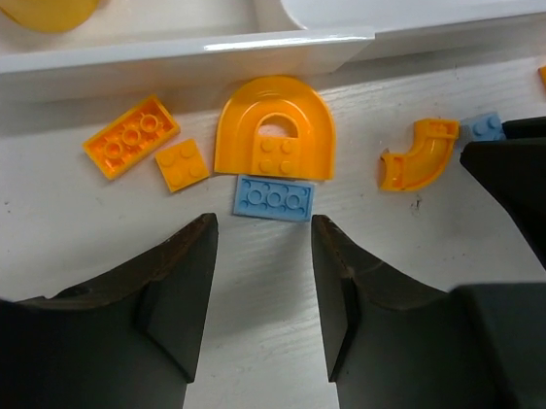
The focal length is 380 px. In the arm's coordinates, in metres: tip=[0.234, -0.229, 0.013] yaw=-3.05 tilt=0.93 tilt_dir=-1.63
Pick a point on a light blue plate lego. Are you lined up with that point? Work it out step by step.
Light blue plate lego: pixel (272, 198)
Going straight down, the gripper lands at: (266, 221)
Offset right in the image: about 0.003 m
Offset up in the image: about 0.010 m
Image right, in the arm's axes = (cos(yaw), sin(yaw)) = (cos(-3.05), sin(-3.05)) = (-0.996, -0.091)
Image up, in the arm's axes = (-sin(yaw), cos(yaw)) = (0.091, -0.996)
Move = offset right * image right + offset up * image up = 0.003 * (-0.996, -0.091) + 0.010 * (0.091, -0.996) = (-0.002, -0.010) m
Goal = tip + move = (0.234, -0.229) + (-0.002, -0.010) = (0.232, -0.239) m
Distance to move = sqrt((-0.002)^2 + (-0.010)^2) = 0.010 m
Lined up (within 0.02 m)? 0.010 < 0.02, so yes
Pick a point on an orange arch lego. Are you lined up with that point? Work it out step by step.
Orange arch lego: pixel (275, 129)
Going straight down, the gripper lands at: (266, 221)
Offset right in the image: about 0.003 m
Offset up in the image: about 0.038 m
Image right, in the arm's axes = (cos(yaw), sin(yaw)) = (cos(-3.05), sin(-3.05)) = (-0.996, -0.091)
Image up, in the arm's axes = (-sin(yaw), cos(yaw)) = (0.091, -0.996)
Move = offset right * image right + offset up * image up = 0.003 * (-0.996, -0.091) + 0.038 * (0.091, -0.996) = (0.000, -0.038) m
Goal = tip + move = (0.234, -0.229) + (0.000, -0.038) = (0.234, -0.267) m
Distance to move = sqrt(0.000^2 + (-0.038)^2) = 0.038 m
Lined up (within 0.02 m)? 0.038 >= 0.02, so no
